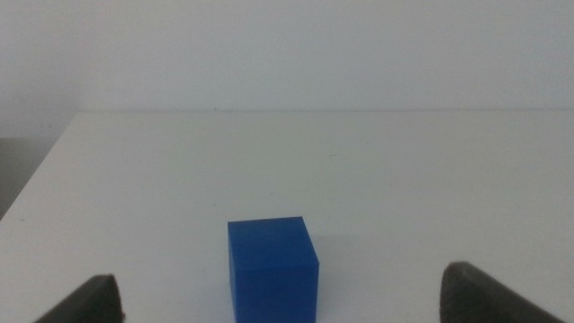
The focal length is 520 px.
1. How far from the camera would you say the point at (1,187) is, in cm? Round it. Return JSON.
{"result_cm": 67}
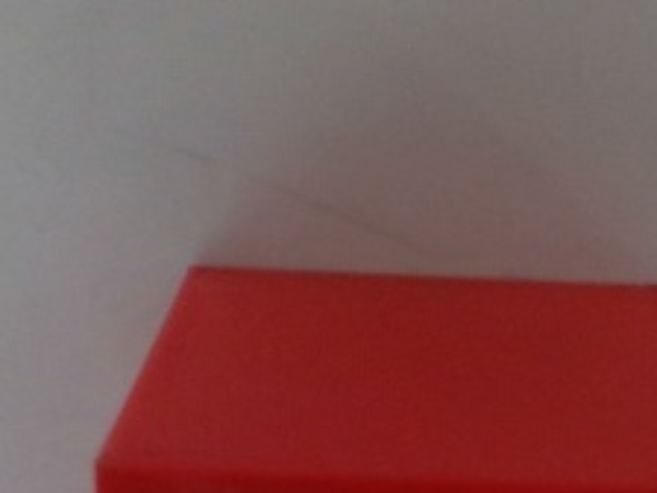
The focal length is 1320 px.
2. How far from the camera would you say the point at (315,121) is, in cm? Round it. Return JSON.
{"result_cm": 13}
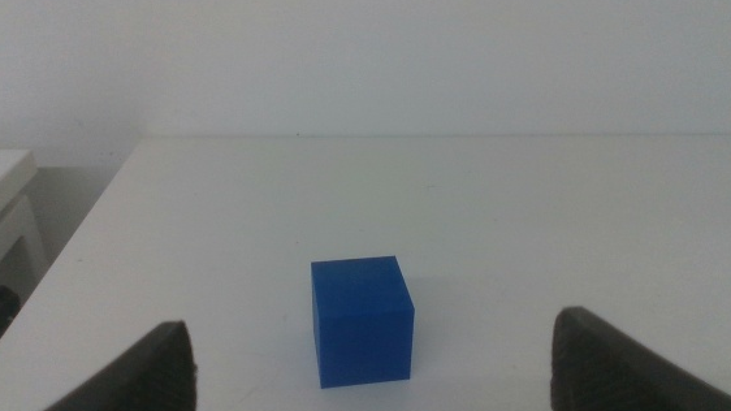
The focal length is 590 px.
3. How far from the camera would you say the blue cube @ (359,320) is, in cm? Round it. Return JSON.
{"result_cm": 31}
